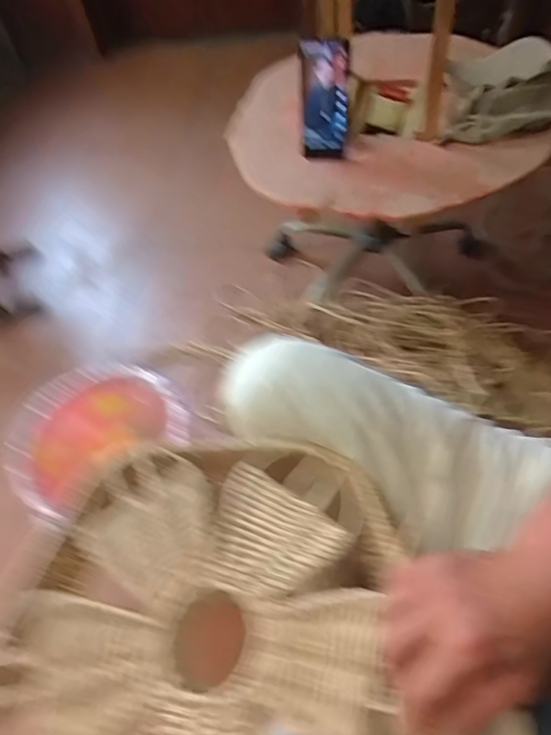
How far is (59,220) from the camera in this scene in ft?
4.759

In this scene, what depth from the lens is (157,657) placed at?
371 millimetres

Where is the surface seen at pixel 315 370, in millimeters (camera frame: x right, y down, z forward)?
(38, 3, 461)

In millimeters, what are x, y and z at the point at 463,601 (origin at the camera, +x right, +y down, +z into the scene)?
(125, 156, 319)

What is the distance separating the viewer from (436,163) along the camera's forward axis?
0.761 metres

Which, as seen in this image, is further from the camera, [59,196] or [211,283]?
[59,196]

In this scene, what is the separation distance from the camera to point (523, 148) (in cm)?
75.7

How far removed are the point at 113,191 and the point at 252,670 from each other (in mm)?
1328

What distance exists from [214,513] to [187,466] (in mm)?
54

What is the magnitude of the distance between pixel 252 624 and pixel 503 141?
77.7cm

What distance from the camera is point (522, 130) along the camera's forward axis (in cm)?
76.2

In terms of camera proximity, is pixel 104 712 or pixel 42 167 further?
pixel 42 167

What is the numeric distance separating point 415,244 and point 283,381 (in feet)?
2.570

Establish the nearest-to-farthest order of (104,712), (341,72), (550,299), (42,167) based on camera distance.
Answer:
1. (104,712)
2. (341,72)
3. (550,299)
4. (42,167)

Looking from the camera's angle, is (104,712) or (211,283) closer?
(104,712)

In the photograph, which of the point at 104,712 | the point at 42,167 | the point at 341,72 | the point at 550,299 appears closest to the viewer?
the point at 104,712

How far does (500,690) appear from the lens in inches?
12.32

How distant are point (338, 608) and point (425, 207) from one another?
57.8 centimetres

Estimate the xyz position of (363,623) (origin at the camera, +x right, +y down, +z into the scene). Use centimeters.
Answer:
(7.0, 20.1, 37.8)

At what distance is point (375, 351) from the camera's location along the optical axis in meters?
0.979

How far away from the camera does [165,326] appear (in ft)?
3.619

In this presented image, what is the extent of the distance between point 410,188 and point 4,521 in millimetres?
928

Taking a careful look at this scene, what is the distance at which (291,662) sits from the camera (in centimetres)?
37.0
